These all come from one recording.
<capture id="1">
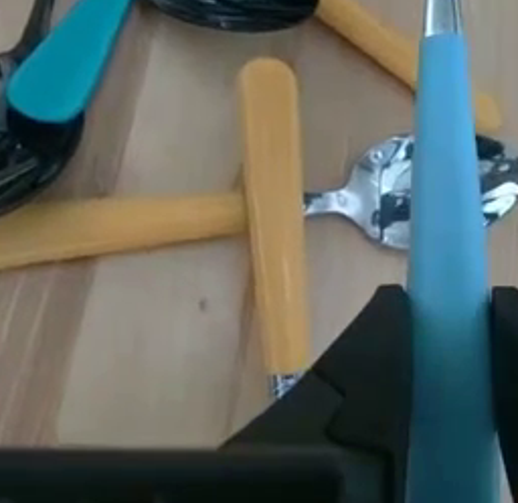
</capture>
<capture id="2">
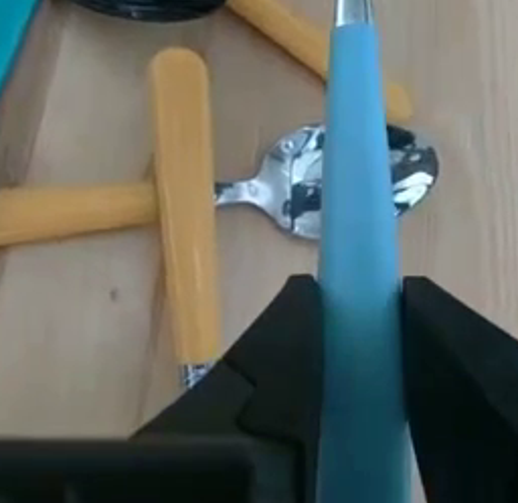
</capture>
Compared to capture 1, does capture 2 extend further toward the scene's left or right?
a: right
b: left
a
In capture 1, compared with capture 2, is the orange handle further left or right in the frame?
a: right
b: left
a
